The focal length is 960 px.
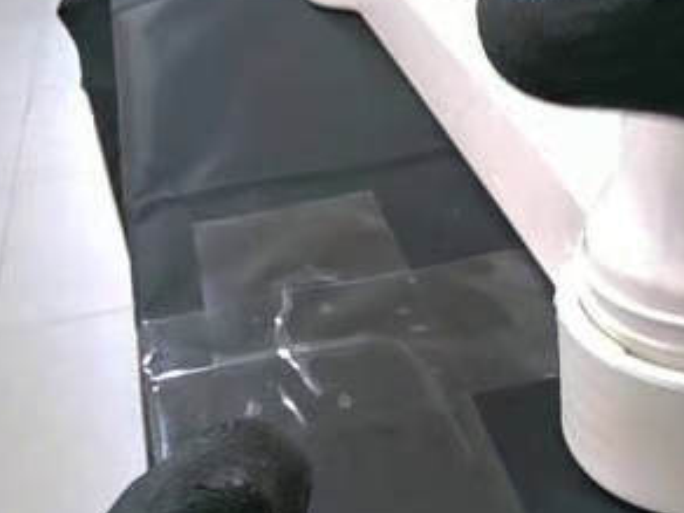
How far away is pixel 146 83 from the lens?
0.43 metres

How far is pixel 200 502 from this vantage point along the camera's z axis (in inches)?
3.13

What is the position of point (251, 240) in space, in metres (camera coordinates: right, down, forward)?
(-0.029, -0.005, 0.315)

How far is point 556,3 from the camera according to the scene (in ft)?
0.28

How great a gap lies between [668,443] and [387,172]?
0.18 m

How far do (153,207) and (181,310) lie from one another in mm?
66

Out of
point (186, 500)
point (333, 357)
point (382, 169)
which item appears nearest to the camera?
point (186, 500)

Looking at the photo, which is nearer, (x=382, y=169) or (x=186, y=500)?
(x=186, y=500)

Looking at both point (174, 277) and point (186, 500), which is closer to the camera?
point (186, 500)

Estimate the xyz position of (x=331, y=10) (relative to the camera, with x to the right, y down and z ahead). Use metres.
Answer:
(-0.005, -0.122, 0.484)

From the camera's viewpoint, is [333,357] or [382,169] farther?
[382,169]

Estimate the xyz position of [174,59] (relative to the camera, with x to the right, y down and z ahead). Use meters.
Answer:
(-0.076, -0.089, 0.453)

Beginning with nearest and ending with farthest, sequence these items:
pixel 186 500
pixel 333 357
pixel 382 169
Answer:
pixel 186 500
pixel 333 357
pixel 382 169

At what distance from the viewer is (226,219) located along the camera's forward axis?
12.93 inches

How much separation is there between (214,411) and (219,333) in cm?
3.3

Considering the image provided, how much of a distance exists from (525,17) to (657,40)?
13 millimetres

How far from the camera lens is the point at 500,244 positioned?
0.29 m

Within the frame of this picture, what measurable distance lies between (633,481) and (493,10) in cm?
13.3

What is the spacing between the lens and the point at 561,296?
0.661ft

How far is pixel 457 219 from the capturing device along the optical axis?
31.1 centimetres

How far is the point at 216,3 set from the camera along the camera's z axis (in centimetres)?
51.0

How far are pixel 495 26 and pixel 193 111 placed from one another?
0.32 meters

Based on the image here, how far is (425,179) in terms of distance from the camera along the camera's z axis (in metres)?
0.34
